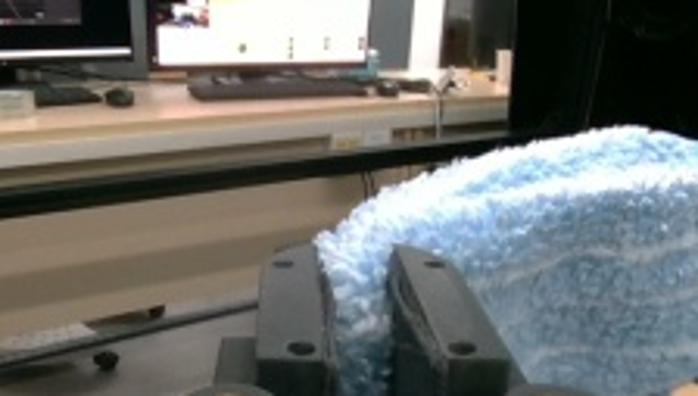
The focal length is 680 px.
closer to viewer the spot at pixel column 412, row 35 vs the desk seen at column 138, row 107: the desk seen at column 138, row 107
the spot at pixel column 478, row 101 z-depth: 6.0 ft
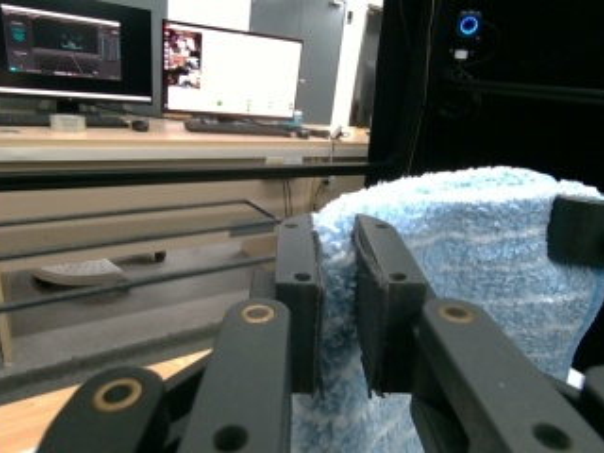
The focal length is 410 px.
closer to viewer the spot at pixel column 259, row 91 vs the desk seen at column 178, row 146: the desk seen at column 178, row 146
the spot at pixel column 159, row 191 z-depth: 4.7 ft
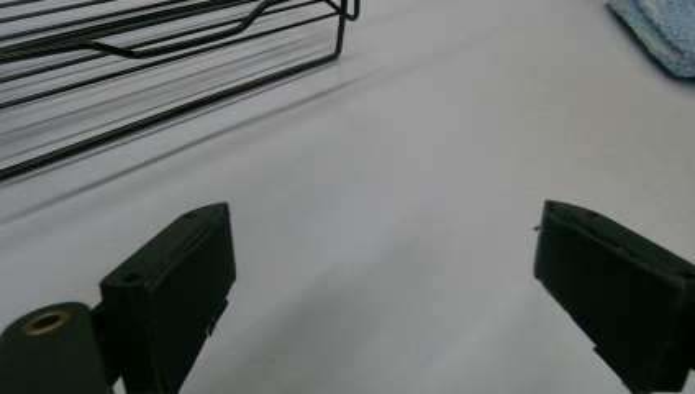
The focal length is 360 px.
closer to viewer the spot at pixel column 145, row 58 vs the towel seen at column 656, row 27: the spot at pixel column 145, row 58
the spot at pixel column 377, row 107 z-depth: 0.7 ft
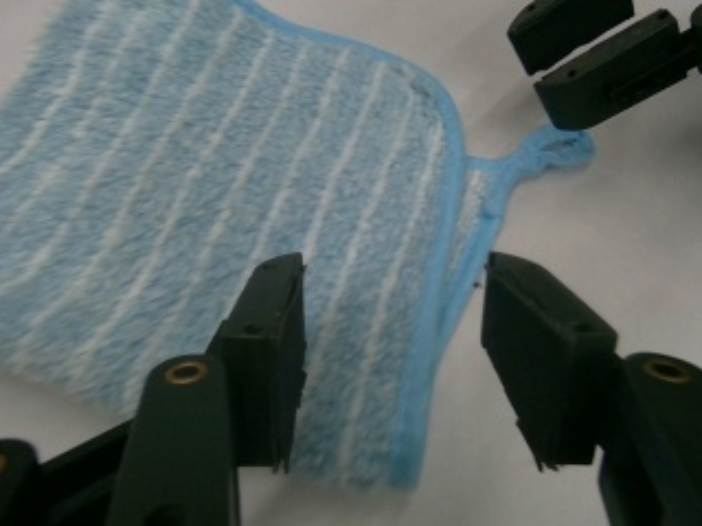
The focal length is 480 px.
closer to viewer the spot at pixel column 582, row 38 vs the spot at pixel column 240, row 340: the spot at pixel column 240, row 340
the cloth seen at column 152, row 198 z-depth: 0.5 ft
